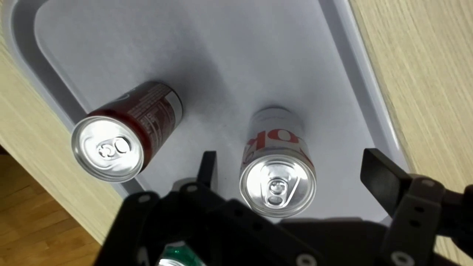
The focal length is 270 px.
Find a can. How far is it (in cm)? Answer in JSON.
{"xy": [122, 133], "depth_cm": 19.1}
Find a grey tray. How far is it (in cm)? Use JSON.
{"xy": [247, 54], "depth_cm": 26.1}
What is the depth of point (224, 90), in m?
0.277
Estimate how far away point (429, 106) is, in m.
0.266
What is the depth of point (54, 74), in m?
0.286
